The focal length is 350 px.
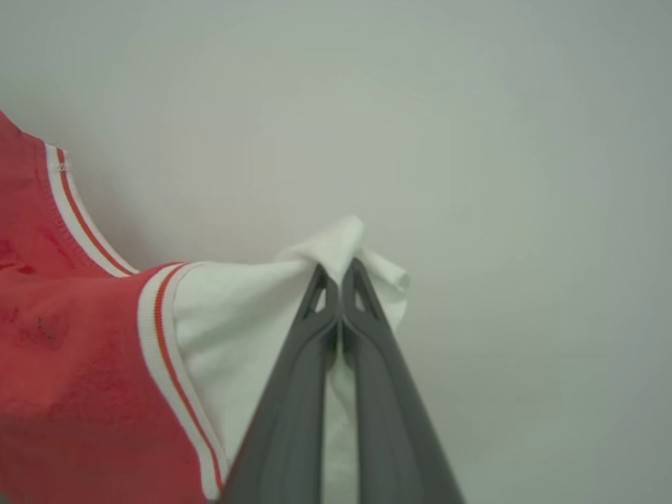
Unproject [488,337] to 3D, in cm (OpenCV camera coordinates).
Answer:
(12.4, 6.9, 27.8)

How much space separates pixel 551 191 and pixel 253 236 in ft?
0.740

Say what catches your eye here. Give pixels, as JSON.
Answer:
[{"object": "garment", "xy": [8, 314]}]

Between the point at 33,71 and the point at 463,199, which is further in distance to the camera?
the point at 33,71

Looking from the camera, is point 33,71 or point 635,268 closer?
point 635,268

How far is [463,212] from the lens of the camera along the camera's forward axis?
0.251 meters

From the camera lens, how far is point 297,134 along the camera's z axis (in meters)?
0.255

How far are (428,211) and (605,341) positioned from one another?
0.174m

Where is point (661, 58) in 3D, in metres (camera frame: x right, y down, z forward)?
(0.192, -0.114, 0.188)

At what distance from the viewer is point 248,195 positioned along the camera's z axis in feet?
0.903

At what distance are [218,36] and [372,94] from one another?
120mm

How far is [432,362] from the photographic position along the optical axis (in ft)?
0.964

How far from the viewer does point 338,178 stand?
0.259 m

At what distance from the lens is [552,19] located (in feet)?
0.634

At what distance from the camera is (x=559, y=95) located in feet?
0.679

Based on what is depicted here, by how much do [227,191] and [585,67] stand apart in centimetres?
25.8

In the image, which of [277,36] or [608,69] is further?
[277,36]

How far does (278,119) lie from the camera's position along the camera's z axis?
0.254 m
